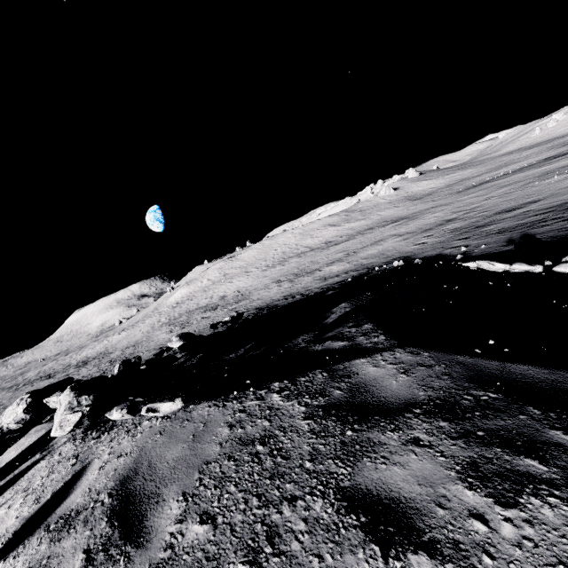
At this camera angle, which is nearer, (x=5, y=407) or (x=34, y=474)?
(x=34, y=474)

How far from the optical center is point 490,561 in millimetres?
1632

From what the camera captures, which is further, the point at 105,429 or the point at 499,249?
the point at 499,249

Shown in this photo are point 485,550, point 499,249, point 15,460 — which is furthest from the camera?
point 499,249

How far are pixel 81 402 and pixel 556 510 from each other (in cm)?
550

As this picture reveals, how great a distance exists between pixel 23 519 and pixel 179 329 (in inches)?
1619

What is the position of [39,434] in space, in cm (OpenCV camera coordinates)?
(-621, 382, 722)

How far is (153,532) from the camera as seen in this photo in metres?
2.46

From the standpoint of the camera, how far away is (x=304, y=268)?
4450cm

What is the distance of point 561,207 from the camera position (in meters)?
20.4

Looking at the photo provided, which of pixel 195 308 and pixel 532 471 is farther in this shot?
pixel 195 308

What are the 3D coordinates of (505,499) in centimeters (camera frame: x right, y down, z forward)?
(149, 144, 191)

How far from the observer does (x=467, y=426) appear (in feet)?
8.30

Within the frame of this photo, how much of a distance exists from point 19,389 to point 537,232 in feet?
280

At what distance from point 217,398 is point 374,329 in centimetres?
305

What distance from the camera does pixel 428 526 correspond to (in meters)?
1.89

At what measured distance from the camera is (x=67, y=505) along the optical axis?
334 centimetres

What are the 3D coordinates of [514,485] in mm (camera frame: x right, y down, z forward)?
(1599, 1396, 1972)

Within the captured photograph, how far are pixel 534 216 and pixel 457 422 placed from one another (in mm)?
25119

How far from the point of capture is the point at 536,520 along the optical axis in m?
1.75

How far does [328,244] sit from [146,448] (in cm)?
5325

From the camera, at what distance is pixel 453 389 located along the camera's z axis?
9.95 feet

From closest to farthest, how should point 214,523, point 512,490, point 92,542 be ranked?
point 512,490 < point 214,523 < point 92,542
